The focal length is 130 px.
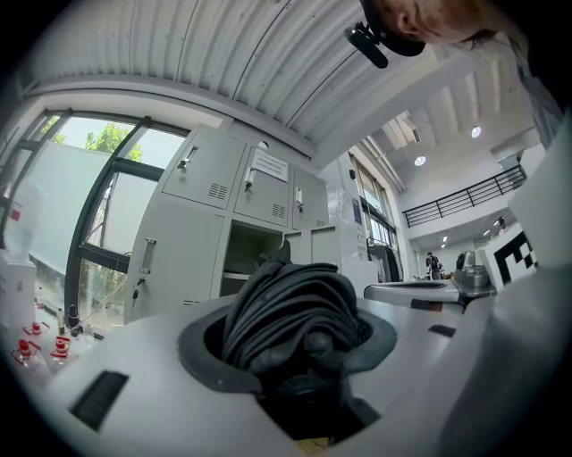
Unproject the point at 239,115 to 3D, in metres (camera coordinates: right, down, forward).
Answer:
(-0.497, -1.186, 1.128)

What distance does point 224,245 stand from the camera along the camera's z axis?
46.6 centimetres

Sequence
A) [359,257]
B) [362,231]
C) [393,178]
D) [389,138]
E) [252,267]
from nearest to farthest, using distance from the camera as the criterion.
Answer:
1. [252,267]
2. [359,257]
3. [362,231]
4. [389,138]
5. [393,178]

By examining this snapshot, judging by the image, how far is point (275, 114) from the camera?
1305mm

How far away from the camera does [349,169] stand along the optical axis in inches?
94.78

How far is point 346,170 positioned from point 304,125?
49.22 inches

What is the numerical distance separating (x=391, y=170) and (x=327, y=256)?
5840 mm

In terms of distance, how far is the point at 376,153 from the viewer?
12.178 feet

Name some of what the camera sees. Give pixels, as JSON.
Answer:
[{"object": "bunched umbrella fabric", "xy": [290, 307]}]

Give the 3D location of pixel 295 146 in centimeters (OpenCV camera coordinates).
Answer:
(11.0, -101.6, 152.6)

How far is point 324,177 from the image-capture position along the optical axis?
1774mm

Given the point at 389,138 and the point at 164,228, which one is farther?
the point at 389,138

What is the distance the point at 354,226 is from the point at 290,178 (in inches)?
30.67

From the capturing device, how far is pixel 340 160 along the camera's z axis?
226.8 cm

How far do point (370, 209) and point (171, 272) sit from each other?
12.429ft

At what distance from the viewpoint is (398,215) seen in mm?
4418

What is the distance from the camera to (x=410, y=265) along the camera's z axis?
3.837 meters

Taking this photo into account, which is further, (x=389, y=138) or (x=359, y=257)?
(x=389, y=138)
